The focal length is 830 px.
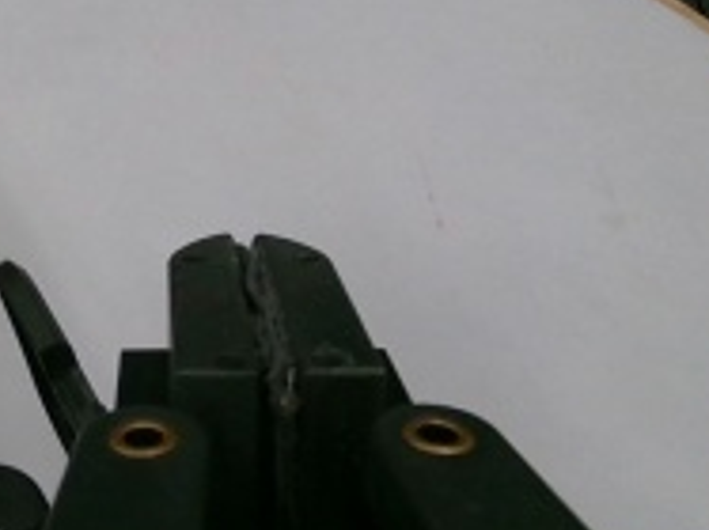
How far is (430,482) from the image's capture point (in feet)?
0.220

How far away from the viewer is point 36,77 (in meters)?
0.392

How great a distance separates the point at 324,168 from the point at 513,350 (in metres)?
0.113

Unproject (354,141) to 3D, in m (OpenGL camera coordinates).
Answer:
(-0.001, 0.057, -0.387)

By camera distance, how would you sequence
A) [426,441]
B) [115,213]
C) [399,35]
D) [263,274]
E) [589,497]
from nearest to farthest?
[426,441]
[263,274]
[589,497]
[115,213]
[399,35]

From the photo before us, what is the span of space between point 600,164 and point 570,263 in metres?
0.059

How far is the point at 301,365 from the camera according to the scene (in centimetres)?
7.8

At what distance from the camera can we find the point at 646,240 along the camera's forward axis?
374mm

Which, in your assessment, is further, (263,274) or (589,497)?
(589,497)

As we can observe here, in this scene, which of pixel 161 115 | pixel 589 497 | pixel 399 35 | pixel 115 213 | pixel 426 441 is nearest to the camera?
pixel 426 441

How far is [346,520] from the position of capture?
0.080 m

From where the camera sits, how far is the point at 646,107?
0.418m

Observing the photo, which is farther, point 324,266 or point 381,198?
point 381,198

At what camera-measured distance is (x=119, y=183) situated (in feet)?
1.181

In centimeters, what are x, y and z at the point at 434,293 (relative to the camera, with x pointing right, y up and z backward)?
(3.0, -1.1, -34.7)

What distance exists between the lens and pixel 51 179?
35.7 centimetres

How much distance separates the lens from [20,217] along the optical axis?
0.344 metres

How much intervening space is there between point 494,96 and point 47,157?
0.701 feet

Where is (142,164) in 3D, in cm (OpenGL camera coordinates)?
(-9.7, 4.6, -36.7)

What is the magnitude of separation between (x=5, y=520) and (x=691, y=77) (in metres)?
0.375

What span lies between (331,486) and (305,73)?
1.152 ft

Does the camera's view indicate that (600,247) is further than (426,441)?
Yes

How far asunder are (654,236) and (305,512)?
12.73 inches
